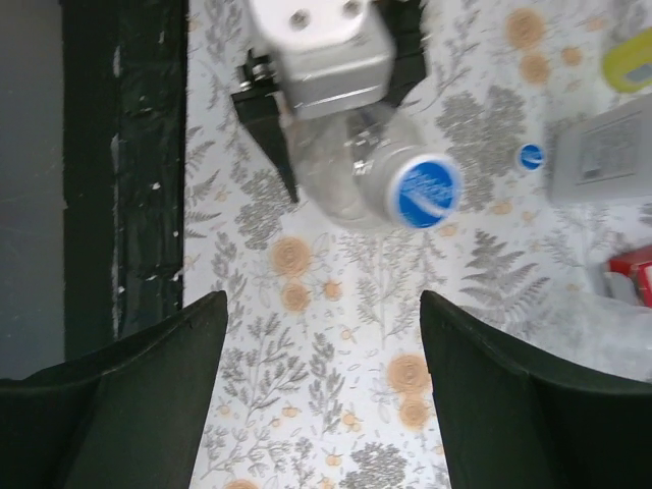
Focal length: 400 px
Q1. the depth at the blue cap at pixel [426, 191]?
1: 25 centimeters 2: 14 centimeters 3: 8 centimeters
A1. 2

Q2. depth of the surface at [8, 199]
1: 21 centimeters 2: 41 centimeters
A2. 2

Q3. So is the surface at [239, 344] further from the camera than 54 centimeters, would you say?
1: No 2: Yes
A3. 1

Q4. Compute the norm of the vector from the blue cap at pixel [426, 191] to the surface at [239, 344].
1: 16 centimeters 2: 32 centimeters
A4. 2

